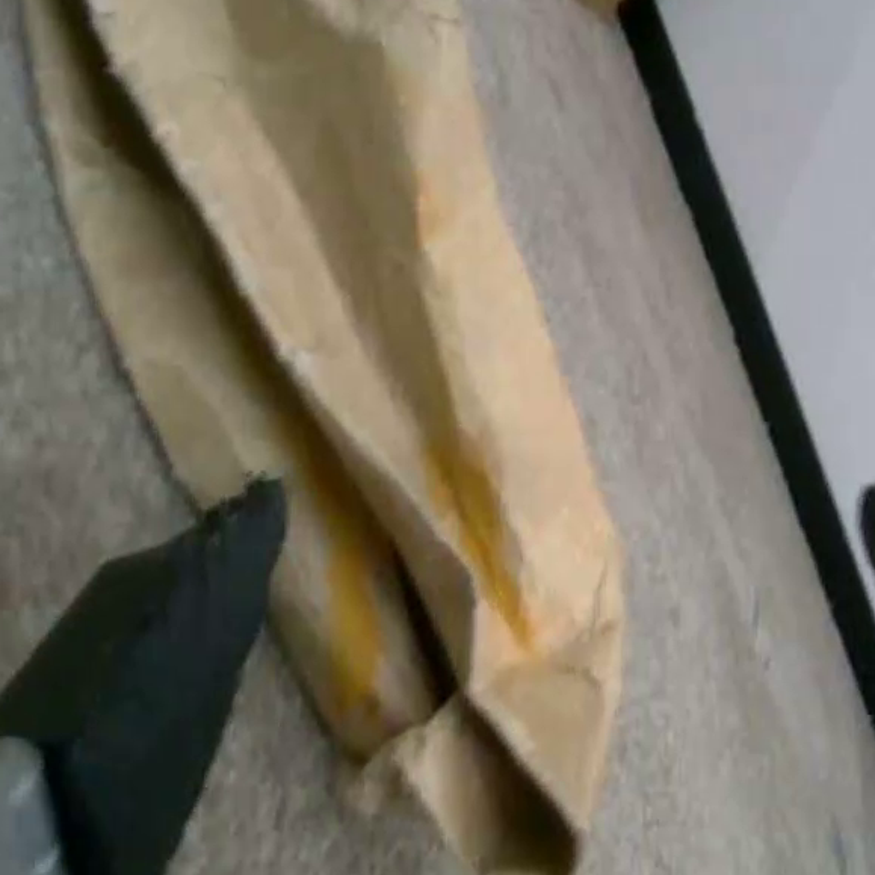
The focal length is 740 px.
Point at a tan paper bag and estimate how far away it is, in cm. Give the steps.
Position in the image: (306, 265)
Opposite edges: (171, 461), (552, 348)
Size in the image = √((552 - 171)² + (461 - 348)²) = 397 px
Physical size ≈ 9.5 cm
Distance = focal length × physical size / size in the image = 740 × 9.5 / 397 = 17.7 cm
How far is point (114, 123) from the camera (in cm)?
17.3
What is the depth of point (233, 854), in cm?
15.5
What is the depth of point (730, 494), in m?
0.65
